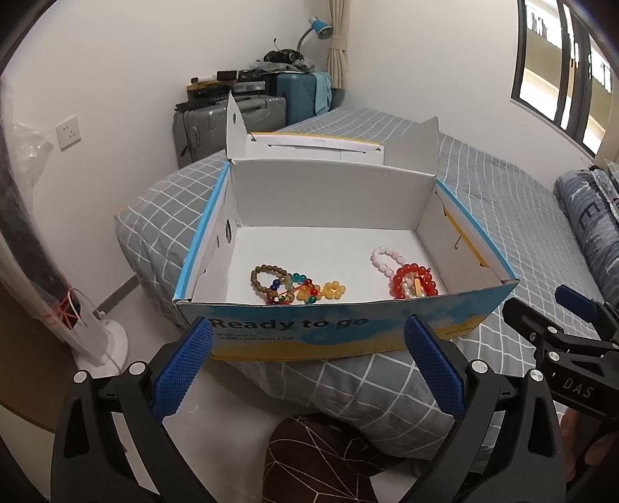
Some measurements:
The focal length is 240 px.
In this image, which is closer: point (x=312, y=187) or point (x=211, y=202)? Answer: point (x=211, y=202)
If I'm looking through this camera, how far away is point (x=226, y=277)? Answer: 29.7cm
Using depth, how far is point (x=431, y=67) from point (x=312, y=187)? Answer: 124.0cm
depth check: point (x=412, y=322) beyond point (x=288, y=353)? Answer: no
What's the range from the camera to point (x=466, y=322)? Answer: 22.9cm
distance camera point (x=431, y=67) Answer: 85.6cm
